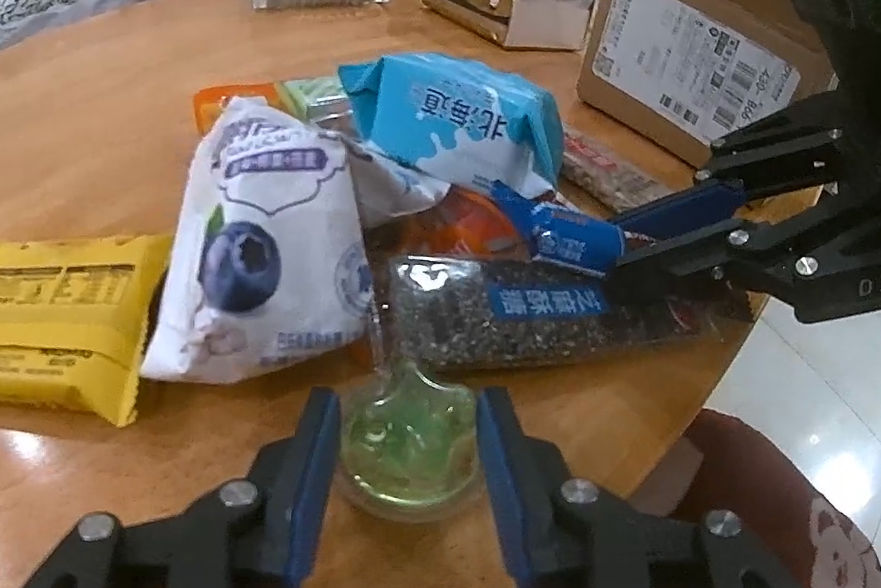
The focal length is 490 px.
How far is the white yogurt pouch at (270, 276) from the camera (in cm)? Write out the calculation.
Actual size ≈ 6.9 cm
Edge pixels: (246, 377), (307, 125)
Size in pixels = √((307 - 246)² + (377 - 125)²) = 259 px
Depth = focal length · actual size / size in pixels = 490 · 6.9 / 259 = 13.1 cm
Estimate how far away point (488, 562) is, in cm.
11.0
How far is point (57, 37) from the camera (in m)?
0.415
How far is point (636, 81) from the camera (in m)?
0.270
